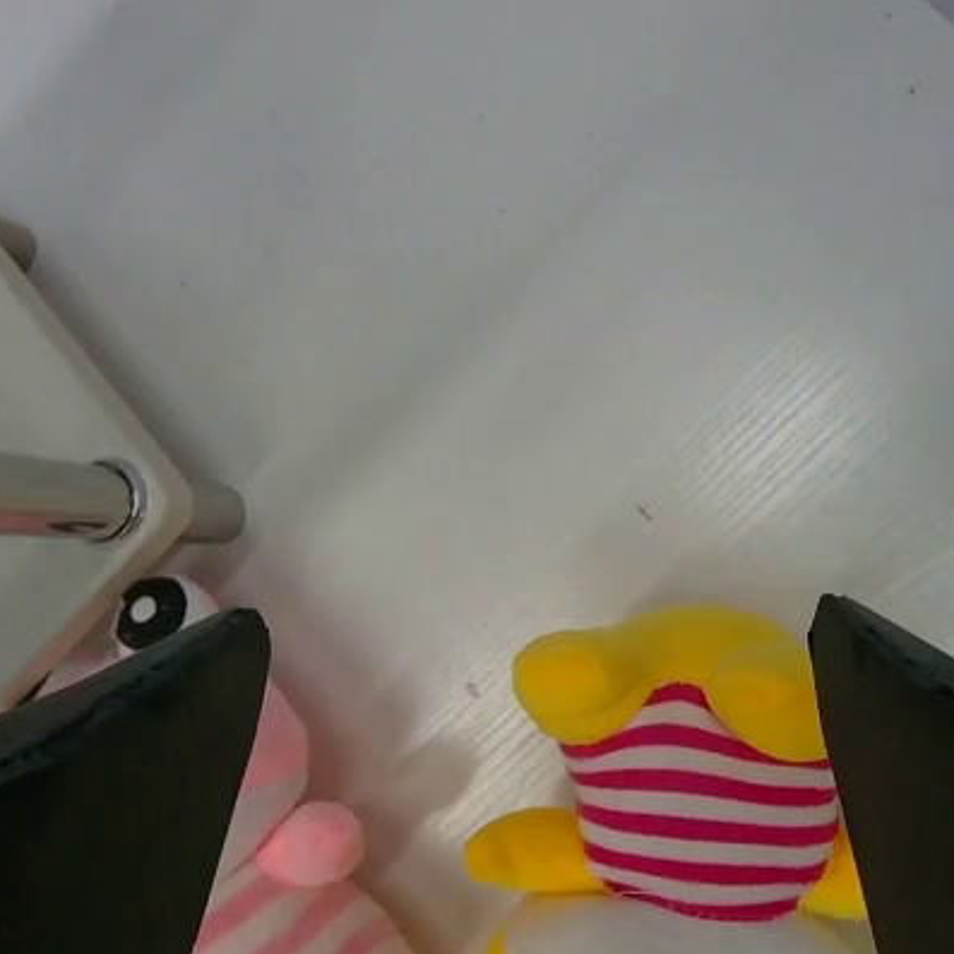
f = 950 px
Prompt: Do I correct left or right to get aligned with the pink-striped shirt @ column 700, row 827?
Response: From what I can see, right.

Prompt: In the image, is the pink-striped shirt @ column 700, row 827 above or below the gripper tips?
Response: In the image, the pink-striped shirt @ column 700, row 827 is below the gripper tips.

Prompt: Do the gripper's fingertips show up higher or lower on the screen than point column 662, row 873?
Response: In the frame, the gripper's fingertips appear higher than point column 662, row 873.

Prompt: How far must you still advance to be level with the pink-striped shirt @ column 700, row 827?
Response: Roughly 1.8 cm.

